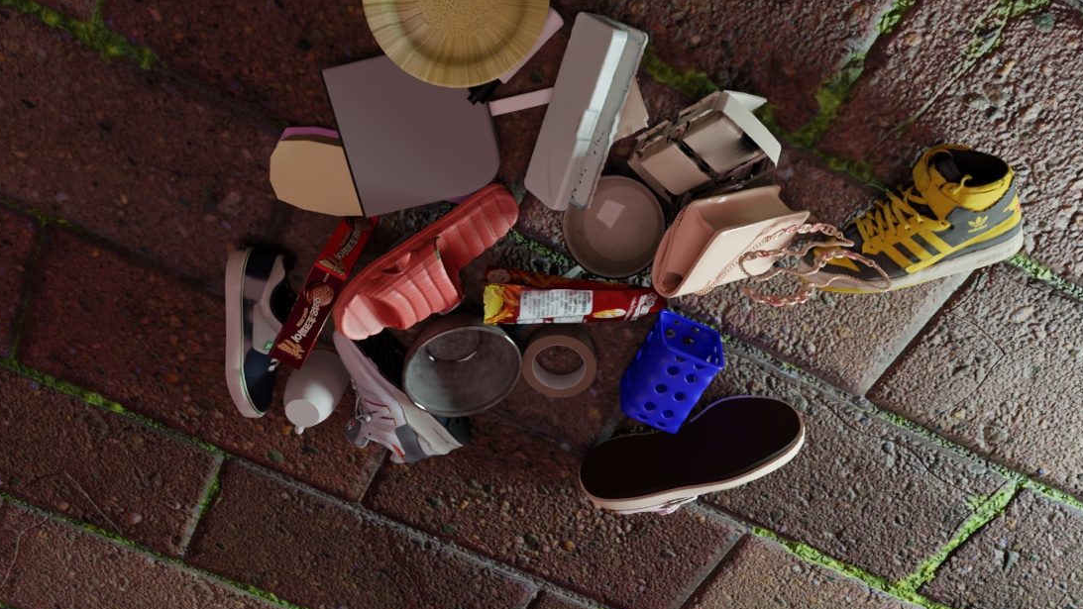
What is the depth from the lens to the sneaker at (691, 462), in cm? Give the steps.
Edge pixels: (586, 495), (801, 417)
Real size parallel to the image plane ≈ 29.6 cm
Size in the image = √((801 - 586)² + (495 - 417)²) = 229 px
Focal length ≈ 910 px
Distance = focal length · real size / size in the image = 910 · 29.6 / 229 = 117.6 cm
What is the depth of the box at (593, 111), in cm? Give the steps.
Edge pixels: (614, 20), (551, 209)
Real size parallel to the image plane ≈ 20.6 cm
Size in the image = √((614 - 551)² + (209 - 20)²) = 199 px
Distance = focal length · real size / size in the image = 910 · 20.6 / 199 = 94.2 cm
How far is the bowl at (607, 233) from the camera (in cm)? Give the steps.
Edge pixels: (613, 175), (613, 279)
Real size parallel to the image plane ≈ 11.6 cm
Size in the image = 279 - 175 = 104 px
Distance = focal length · real size / size in the image = 910 · 11.6 / 104 = 101.5 cm
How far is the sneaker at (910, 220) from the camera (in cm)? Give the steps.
Edge pixels: (805, 277), (1020, 220)
Real size parallel to the image plane ≈ 23.9 cm
Size in the image = √((1020 - 805)² + (277 - 220)²) = 222 px
Distance = focal length · real size / size in the image = 910 · 23.9 / 222 = 98.0 cm
